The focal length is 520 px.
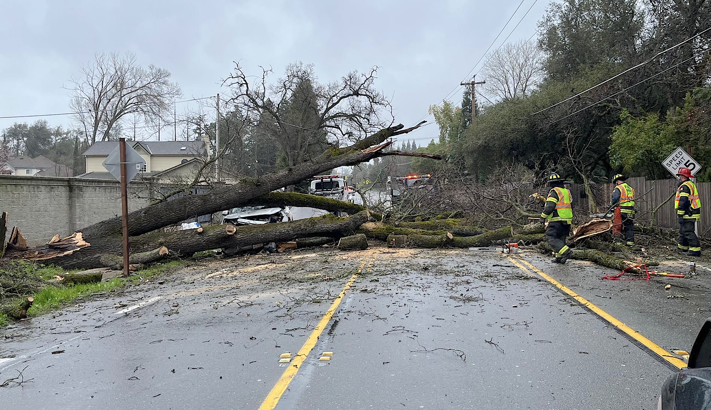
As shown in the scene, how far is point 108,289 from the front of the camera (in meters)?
9.20

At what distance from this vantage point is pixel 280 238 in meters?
13.7

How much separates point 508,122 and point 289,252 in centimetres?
1969

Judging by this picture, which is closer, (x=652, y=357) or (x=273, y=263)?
(x=652, y=357)

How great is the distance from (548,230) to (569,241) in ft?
5.68

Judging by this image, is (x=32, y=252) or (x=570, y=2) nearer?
(x=32, y=252)

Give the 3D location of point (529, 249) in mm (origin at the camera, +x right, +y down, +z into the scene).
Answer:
(4486, 1146, 13289)

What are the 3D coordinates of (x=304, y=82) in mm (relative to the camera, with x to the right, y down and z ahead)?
(-3479, -8267, 34938)

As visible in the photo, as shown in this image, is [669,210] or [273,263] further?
[669,210]

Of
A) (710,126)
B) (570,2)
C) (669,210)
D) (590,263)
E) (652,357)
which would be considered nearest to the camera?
(652,357)

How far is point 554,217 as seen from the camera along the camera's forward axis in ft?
34.9

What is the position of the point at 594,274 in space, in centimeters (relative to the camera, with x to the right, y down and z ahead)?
(423, 122, 912)

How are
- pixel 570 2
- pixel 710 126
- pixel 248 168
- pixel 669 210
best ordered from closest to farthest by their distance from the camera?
pixel 710 126, pixel 669 210, pixel 570 2, pixel 248 168

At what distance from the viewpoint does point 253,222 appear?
16.6 m

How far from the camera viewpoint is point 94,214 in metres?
17.2

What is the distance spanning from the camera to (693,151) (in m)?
17.5

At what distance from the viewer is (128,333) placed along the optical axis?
5.96m

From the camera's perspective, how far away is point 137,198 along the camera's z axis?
20.5 metres

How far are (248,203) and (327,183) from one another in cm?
1121

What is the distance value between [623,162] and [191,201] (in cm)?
1726

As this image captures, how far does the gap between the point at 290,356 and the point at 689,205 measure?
10.4 m

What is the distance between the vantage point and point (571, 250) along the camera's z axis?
1073 centimetres

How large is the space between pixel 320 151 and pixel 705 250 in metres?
27.7
